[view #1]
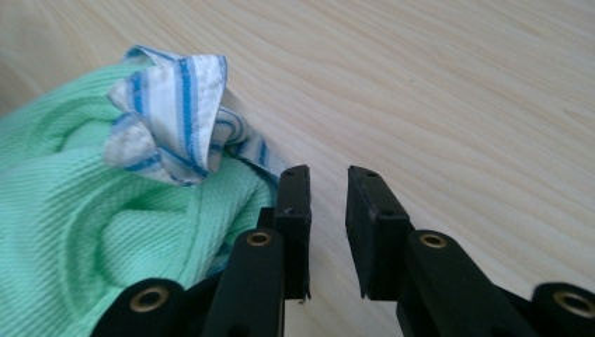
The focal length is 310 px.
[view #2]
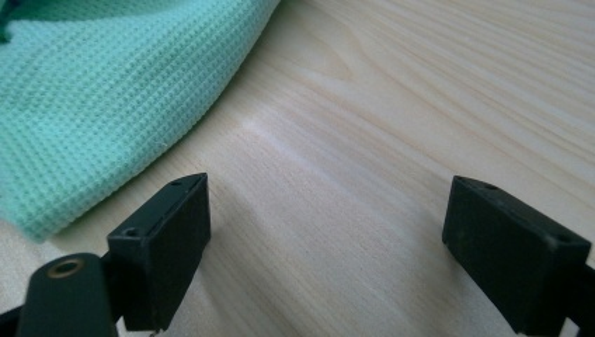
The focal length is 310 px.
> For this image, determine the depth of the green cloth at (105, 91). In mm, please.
About 115 millimeters.
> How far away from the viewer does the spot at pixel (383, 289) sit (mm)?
I'd estimate 96 millimeters.
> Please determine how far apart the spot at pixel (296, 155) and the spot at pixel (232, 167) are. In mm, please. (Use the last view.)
~25 millimeters
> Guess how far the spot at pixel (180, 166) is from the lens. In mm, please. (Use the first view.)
The camera is 96 millimeters from the spot at pixel (180, 166).
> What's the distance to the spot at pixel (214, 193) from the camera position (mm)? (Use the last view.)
About 113 millimeters from the camera.
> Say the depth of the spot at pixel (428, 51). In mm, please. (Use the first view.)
Roughly 200 millimeters from the viewpoint.
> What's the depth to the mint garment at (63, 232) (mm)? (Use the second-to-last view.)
Maybe 111 millimeters.
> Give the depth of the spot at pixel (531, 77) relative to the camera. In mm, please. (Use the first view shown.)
The camera is 188 millimeters from the spot at pixel (531, 77).
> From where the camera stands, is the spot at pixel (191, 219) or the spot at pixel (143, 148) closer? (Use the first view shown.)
The closer one is the spot at pixel (143, 148).
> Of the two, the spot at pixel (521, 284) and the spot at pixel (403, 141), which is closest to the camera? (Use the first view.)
The spot at pixel (521, 284).
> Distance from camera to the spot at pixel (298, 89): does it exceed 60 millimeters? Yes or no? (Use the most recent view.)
Yes.
